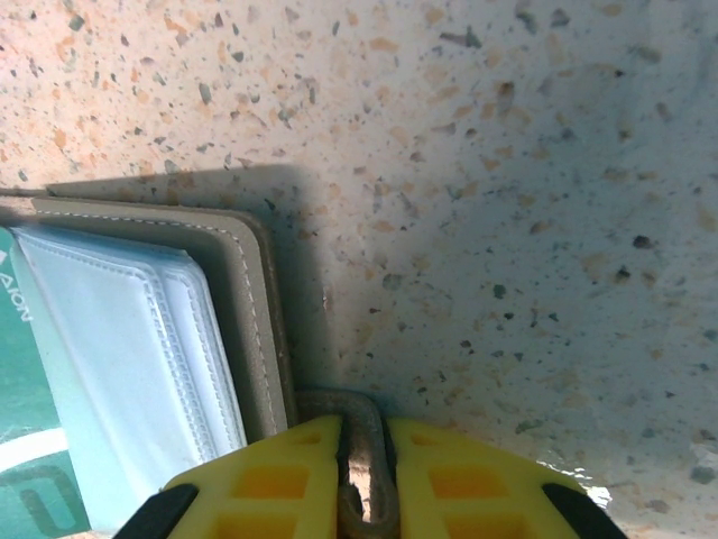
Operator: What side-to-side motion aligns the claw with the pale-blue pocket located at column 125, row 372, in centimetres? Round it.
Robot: 5 cm left, more or less.
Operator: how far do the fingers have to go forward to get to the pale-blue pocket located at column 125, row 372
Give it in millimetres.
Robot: Looks like 6 mm.
